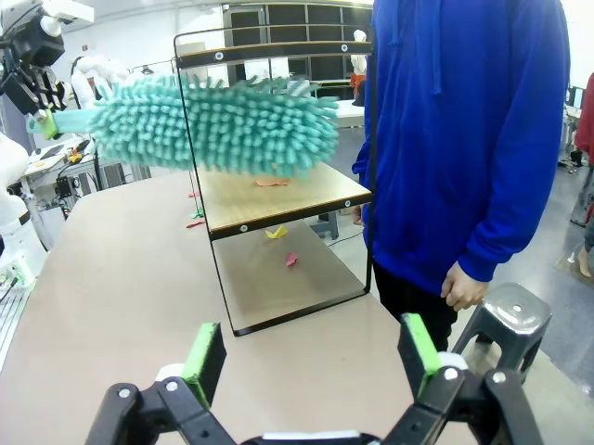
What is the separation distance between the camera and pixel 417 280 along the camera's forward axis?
0.608 metres

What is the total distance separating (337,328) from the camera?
433 mm

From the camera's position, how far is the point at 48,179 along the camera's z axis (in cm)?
199.0

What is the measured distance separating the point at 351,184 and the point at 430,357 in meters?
0.349

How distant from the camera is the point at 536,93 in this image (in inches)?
12.42

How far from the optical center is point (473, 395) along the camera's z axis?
0.085 metres

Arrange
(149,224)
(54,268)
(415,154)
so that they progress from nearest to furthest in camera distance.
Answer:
1. (415,154)
2. (54,268)
3. (149,224)

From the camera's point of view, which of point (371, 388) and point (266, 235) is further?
point (266, 235)

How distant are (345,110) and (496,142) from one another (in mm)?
1817

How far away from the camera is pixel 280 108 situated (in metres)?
0.334

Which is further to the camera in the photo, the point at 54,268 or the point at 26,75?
the point at 54,268

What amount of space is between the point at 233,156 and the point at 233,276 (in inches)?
10.26

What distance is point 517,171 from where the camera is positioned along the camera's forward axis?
0.373 meters

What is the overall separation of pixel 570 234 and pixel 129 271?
111.48 inches

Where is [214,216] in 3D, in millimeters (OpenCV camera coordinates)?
(-95, -14, 380)

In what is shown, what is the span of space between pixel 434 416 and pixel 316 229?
2337 mm

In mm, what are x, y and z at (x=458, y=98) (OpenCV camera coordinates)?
(222, -179, 400)

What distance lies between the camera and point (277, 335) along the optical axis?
0.429 metres

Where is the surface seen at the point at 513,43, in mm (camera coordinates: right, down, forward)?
(281, -241, 319)

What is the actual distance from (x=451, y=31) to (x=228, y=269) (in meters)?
0.515

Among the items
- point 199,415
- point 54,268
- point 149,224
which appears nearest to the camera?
point 199,415

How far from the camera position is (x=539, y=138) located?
0.338m

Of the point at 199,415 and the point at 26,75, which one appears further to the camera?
the point at 26,75
